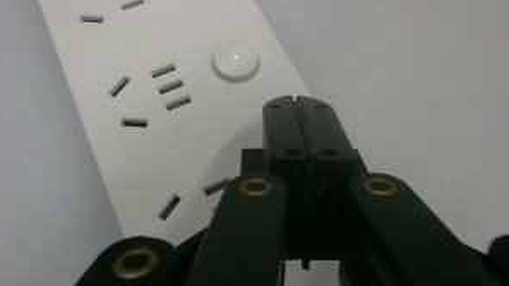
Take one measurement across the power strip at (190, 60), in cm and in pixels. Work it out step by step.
Actual size ≈ 6.8 cm
Edges: (75, 102), (272, 31)
Apparent size = √((272 - 75)² + (102 - 31)²) = 209 px
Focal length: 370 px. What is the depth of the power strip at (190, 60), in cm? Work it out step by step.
Distance = focal length · actual size / apparent size = 370 · 6.8 / 209 = 12.0 cm
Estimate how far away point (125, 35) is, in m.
0.13
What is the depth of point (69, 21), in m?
0.13
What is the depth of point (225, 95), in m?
0.12
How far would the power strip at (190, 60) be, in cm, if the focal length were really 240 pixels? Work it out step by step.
Distance = focal length · actual size / apparent size = 240 · 6.8 / 209 = 7.8 cm
